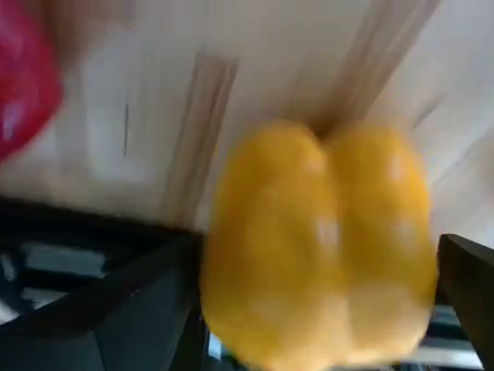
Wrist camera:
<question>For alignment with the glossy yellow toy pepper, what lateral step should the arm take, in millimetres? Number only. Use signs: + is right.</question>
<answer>-5</answer>
